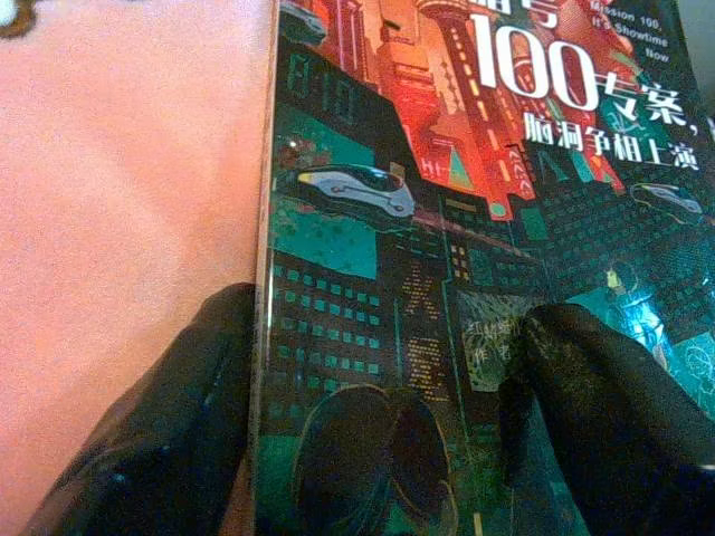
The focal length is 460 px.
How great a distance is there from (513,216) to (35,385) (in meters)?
0.111

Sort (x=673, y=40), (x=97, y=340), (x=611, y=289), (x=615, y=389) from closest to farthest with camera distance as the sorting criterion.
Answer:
(x=615, y=389)
(x=97, y=340)
(x=611, y=289)
(x=673, y=40)

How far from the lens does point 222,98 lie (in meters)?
0.121

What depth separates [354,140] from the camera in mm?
106

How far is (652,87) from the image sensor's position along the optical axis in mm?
146

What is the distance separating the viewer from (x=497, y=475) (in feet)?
0.295

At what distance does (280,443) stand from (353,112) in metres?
0.075

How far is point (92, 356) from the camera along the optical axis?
91mm

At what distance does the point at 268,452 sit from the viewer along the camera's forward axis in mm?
75

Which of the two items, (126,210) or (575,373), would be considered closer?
(575,373)

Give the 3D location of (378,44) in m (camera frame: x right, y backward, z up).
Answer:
(0.005, -0.115, 0.058)

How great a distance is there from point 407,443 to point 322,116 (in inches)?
2.87

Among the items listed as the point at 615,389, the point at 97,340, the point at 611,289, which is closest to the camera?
the point at 615,389

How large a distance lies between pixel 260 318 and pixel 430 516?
4.8cm

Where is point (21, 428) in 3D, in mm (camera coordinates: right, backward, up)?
(-62, -83, -29)

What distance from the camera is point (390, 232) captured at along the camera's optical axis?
0.329ft

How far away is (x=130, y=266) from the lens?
100 millimetres

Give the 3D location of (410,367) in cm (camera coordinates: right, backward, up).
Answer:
(1.0, -9.1, -1.9)

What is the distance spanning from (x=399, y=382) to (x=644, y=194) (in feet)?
0.318

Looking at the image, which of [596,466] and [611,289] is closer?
[596,466]

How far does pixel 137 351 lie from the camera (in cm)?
9.4

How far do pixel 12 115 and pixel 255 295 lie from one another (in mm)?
74
